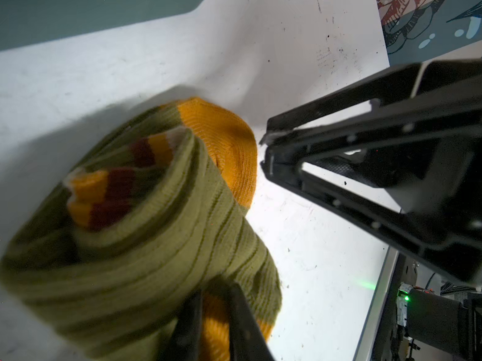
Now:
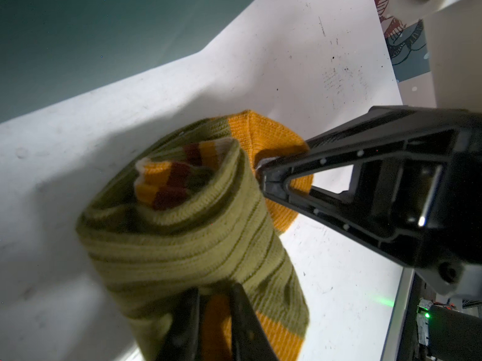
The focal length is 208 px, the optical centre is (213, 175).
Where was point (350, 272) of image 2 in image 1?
[334, 253]
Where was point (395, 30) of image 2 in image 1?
[392, 17]
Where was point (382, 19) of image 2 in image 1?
[380, 5]
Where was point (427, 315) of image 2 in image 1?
[406, 298]
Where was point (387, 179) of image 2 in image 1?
moved
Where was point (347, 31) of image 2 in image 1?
[343, 12]
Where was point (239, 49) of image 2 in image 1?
[229, 12]
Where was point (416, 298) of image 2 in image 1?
[397, 281]
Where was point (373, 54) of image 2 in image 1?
[369, 38]
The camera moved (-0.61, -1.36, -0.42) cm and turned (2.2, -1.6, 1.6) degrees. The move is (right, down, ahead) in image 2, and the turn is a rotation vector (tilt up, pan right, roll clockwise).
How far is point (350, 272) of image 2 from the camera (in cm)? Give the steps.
In image 1: (334, 253)
Lens distortion: small, but non-square pixels can throw off triangulation
Depth ≈ 21.1 cm
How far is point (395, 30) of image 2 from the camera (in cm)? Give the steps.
In image 1: (392, 17)
Lens distortion: small, but non-square pixels can throw off triangulation
Depth ≈ 39.1 cm
